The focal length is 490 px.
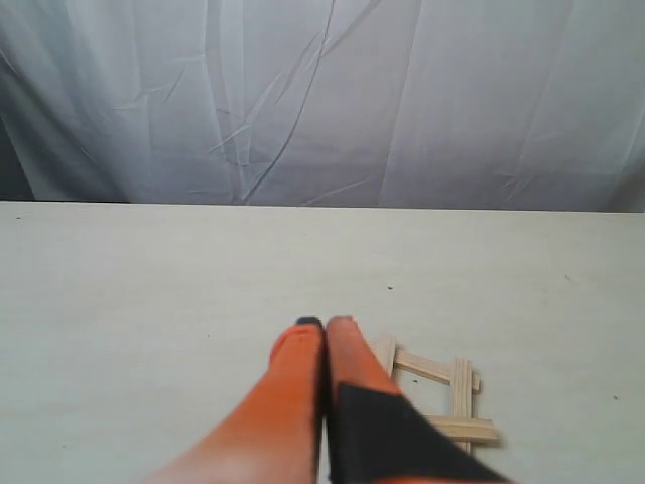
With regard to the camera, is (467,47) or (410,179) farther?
(410,179)

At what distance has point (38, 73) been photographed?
0.774 m

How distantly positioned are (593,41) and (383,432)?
92.2cm

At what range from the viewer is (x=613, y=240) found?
2.625 ft

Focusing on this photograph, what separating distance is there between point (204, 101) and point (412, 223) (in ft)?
1.241

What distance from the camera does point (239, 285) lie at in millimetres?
569

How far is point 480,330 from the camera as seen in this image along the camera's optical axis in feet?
1.844

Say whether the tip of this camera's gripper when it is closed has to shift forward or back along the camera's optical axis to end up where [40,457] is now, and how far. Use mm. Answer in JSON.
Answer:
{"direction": "forward", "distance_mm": 250}

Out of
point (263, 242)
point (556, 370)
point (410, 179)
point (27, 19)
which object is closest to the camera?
point (556, 370)

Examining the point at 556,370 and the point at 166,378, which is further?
the point at 556,370

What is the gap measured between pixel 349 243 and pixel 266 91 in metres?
0.289

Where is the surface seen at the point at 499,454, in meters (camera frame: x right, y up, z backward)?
(0.153, -0.200, -0.428)

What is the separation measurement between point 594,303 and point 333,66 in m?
0.499

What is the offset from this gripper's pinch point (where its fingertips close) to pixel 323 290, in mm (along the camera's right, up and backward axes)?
(1, -52, -462)

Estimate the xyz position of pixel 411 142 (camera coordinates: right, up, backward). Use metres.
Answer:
(0.161, 0.136, -0.874)

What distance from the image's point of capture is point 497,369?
0.513m

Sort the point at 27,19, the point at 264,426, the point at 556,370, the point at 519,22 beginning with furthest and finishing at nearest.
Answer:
the point at 519,22 > the point at 27,19 > the point at 556,370 > the point at 264,426

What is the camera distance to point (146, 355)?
464mm

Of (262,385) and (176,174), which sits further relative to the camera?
(176,174)

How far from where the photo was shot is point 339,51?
2.522ft

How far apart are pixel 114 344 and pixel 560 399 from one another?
433mm

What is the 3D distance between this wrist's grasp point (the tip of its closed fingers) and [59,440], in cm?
35.8

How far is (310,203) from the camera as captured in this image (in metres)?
0.920

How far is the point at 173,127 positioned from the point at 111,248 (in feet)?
0.915

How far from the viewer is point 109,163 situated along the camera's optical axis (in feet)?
2.814

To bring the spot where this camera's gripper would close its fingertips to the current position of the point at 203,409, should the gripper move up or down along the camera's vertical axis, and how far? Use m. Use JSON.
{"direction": "down", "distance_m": 0.129}

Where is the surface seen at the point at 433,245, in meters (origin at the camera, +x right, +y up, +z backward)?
(0.161, -0.037, -0.707)
